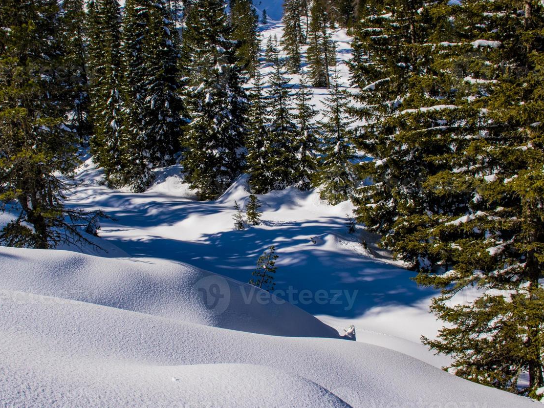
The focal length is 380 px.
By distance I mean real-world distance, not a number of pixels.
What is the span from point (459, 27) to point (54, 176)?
35.8 ft

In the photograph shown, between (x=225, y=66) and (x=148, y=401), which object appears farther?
(x=225, y=66)

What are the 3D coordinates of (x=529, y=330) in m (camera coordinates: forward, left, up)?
(6.83, -4.37, -2.15)

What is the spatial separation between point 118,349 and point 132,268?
2738mm

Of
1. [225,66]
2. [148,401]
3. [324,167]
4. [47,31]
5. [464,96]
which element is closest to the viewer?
[148,401]

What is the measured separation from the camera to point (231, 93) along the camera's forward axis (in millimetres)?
23724

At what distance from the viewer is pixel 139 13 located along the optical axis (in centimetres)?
2743

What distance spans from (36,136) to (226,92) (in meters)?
15.1

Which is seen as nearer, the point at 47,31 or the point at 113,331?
the point at 113,331

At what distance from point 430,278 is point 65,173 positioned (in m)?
9.30

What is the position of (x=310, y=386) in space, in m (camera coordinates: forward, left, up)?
(2.40, -0.24, -1.14)

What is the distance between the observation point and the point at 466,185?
7331 millimetres

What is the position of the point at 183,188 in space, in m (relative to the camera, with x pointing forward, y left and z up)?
(26.17, 6.26, 1.10)

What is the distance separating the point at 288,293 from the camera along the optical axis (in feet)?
39.6

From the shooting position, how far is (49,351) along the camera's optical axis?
8.22ft

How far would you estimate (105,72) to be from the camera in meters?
30.0

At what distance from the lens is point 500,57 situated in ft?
23.4

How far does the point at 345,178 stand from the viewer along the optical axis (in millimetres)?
17986

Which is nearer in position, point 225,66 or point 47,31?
point 47,31

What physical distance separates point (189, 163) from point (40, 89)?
13843mm

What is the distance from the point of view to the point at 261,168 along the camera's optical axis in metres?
21.4

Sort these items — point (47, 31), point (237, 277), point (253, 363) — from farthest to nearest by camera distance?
1. point (237, 277)
2. point (47, 31)
3. point (253, 363)

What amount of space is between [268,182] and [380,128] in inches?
351
